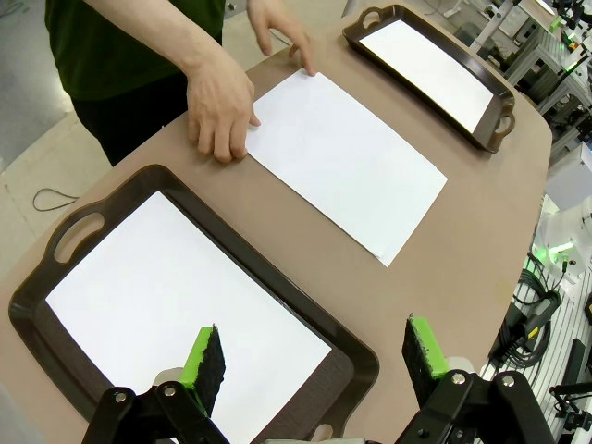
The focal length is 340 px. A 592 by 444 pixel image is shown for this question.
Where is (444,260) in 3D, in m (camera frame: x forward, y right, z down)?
(0.477, 0.229, 0.052)

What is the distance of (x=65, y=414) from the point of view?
11.31 inches

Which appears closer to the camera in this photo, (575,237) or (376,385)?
(376,385)

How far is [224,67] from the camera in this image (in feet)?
1.260

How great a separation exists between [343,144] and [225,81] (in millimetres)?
211

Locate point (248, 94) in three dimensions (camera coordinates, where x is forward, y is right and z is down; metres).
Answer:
(0.407, -0.060, -0.170)

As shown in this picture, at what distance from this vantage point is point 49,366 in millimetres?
296

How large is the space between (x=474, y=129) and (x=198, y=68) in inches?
21.21

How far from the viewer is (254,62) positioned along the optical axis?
1.691 m

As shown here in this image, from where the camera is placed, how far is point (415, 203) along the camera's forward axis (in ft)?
1.648

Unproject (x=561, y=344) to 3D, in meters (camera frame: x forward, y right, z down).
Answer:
(0.653, 0.717, 0.317)

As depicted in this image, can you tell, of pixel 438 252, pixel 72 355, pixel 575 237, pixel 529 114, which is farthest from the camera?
pixel 529 114

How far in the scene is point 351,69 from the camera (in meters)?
0.584

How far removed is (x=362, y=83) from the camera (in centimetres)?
57.5

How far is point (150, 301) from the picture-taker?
0.361 metres

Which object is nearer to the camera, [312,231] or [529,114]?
[312,231]

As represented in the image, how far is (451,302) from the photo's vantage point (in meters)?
0.455

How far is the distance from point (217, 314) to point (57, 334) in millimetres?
208

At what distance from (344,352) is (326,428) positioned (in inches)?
3.84

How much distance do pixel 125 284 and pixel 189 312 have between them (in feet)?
0.280

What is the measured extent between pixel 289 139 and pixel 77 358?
1.371 feet

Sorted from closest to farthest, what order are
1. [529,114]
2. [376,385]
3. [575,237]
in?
[376,385] → [575,237] → [529,114]

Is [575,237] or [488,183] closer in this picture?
[488,183]
